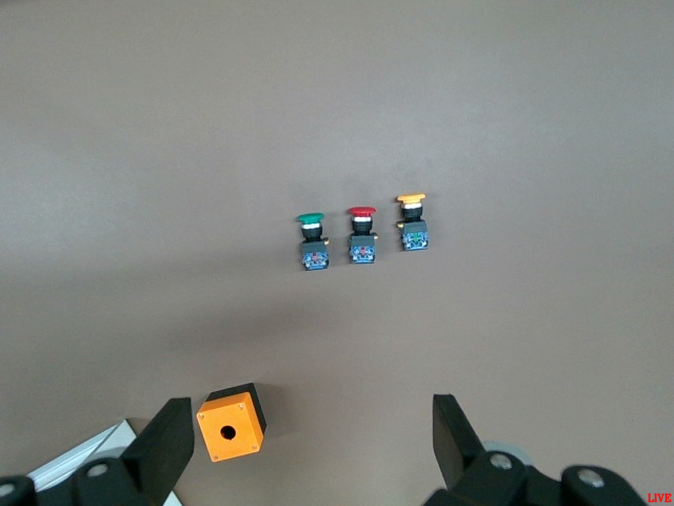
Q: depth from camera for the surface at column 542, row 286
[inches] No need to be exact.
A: About 24 inches
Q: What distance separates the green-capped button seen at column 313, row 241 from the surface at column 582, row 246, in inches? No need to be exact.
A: About 16 inches
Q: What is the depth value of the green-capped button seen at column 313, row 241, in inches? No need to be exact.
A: About 23 inches
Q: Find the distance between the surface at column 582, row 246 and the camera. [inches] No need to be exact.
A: About 23 inches
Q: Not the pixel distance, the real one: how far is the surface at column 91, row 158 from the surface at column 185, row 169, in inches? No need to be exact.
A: About 5 inches
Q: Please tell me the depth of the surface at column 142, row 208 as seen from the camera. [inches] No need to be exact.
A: About 23 inches
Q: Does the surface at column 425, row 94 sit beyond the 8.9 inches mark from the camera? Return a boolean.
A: True
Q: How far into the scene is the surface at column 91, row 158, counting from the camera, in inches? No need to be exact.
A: About 23 inches
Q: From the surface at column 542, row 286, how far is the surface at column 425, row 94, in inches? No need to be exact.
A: About 13 inches
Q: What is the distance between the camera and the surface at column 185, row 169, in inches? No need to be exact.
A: About 23 inches
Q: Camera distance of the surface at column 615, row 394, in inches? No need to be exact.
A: About 25 inches
